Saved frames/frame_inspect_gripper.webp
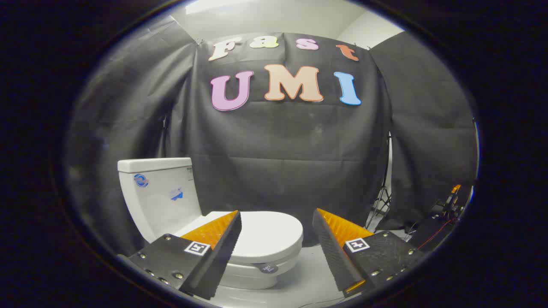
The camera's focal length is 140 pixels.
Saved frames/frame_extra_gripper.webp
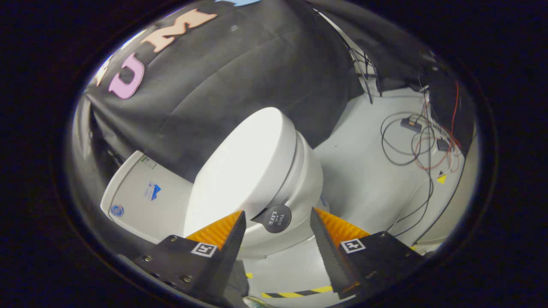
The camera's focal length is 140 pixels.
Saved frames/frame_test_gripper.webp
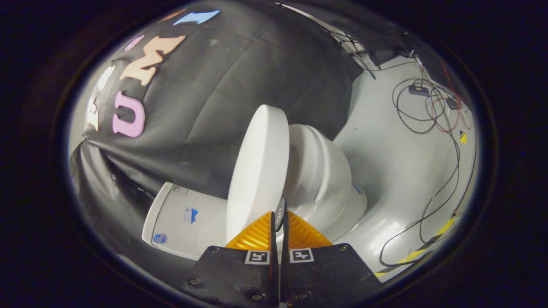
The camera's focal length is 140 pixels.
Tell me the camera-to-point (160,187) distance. around 59.6 cm
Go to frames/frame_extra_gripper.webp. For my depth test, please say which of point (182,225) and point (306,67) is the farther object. point (306,67)
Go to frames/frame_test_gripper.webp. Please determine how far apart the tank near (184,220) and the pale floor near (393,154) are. around 74.1 cm
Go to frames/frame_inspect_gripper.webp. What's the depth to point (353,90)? around 73.4 cm
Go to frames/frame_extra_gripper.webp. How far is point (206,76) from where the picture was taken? around 44.7 cm
